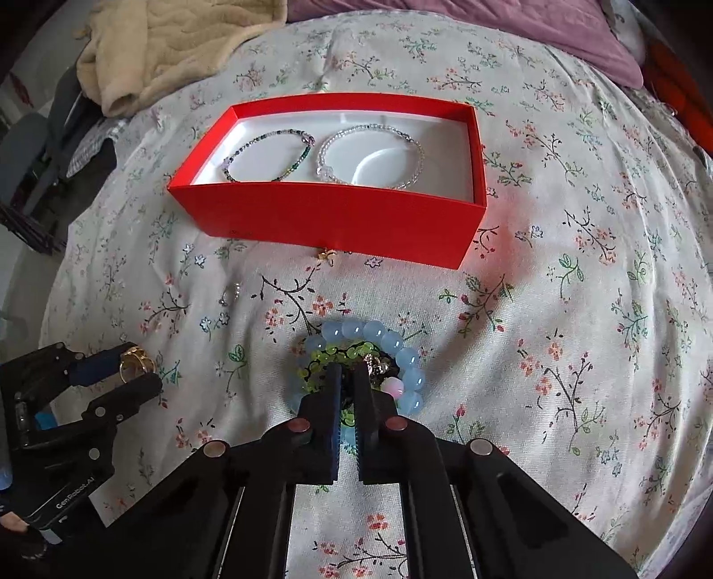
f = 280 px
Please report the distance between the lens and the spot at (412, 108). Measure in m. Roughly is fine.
0.14 meters.
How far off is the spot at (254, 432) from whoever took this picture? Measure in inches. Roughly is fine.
5 inches.
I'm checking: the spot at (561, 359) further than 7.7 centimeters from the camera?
Yes.
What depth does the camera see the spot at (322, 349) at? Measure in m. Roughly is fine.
0.14 meters.
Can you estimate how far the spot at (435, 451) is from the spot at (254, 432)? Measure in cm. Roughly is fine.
11 centimeters.
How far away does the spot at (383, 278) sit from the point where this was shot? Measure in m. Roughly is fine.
0.15 meters.
